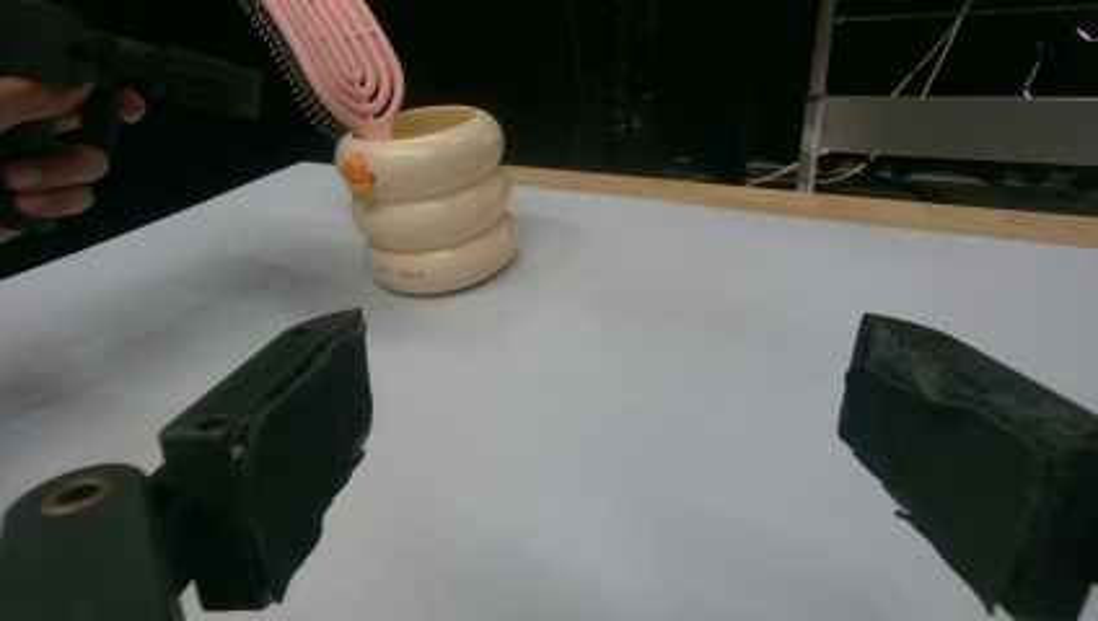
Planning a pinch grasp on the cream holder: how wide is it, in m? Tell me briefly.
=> It measures about 0.096 m.
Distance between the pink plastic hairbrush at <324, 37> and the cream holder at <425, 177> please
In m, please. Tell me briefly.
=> I get 0.099 m.
